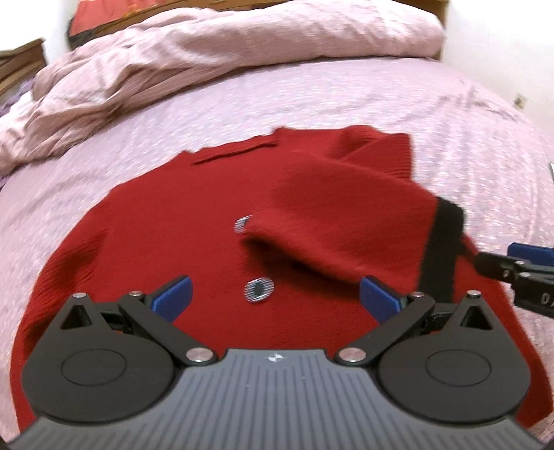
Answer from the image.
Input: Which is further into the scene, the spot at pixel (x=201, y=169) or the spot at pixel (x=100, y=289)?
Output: the spot at pixel (x=201, y=169)
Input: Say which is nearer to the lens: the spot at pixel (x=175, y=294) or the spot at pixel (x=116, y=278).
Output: the spot at pixel (x=175, y=294)
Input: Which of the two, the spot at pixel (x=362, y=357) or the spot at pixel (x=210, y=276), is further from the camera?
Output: the spot at pixel (x=210, y=276)
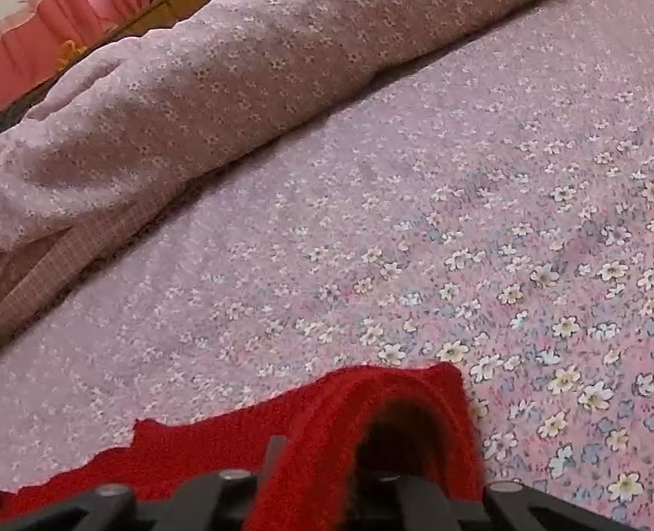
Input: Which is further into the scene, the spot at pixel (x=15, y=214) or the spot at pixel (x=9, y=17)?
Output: the spot at pixel (x=9, y=17)
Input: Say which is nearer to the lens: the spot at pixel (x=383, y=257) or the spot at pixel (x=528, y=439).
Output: the spot at pixel (x=528, y=439)
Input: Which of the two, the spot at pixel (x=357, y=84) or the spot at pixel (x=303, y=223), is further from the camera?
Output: the spot at pixel (x=357, y=84)
